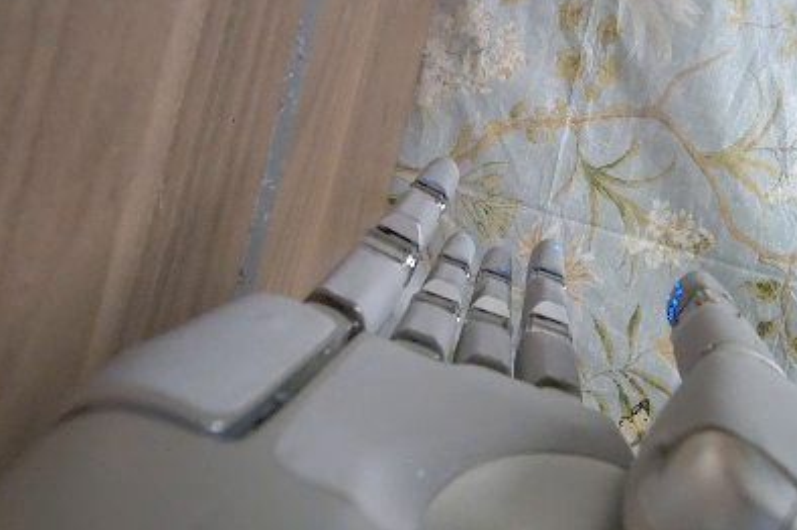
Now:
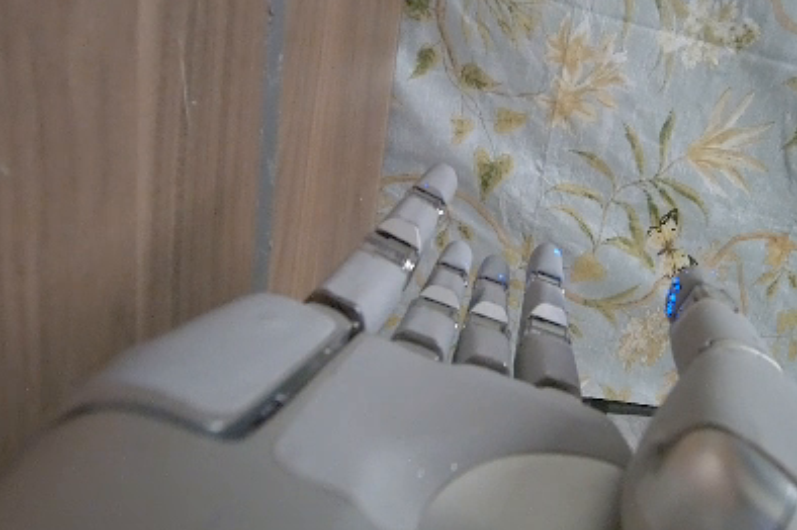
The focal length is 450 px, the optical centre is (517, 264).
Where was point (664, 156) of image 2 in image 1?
[633, 348]
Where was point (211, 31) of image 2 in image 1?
[172, 318]
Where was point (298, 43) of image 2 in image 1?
[269, 285]
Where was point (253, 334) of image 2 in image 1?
on the gripper
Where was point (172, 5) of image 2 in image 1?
[132, 314]
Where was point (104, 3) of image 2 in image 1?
[49, 348]
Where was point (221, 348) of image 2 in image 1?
on the gripper
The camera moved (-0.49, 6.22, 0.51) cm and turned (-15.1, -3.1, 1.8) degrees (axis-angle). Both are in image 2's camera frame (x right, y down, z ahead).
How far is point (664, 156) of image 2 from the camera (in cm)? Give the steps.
Match in image 1: (633, 348)
Lens distortion: small, but non-square pixels can throw off triangulation
Estimated depth ≈ 52.3 cm
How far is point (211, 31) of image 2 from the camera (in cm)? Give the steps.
Match in image 1: (172, 318)
Lens distortion: small, but non-square pixels can throw off triangulation
Estimated depth ≈ 18.0 cm
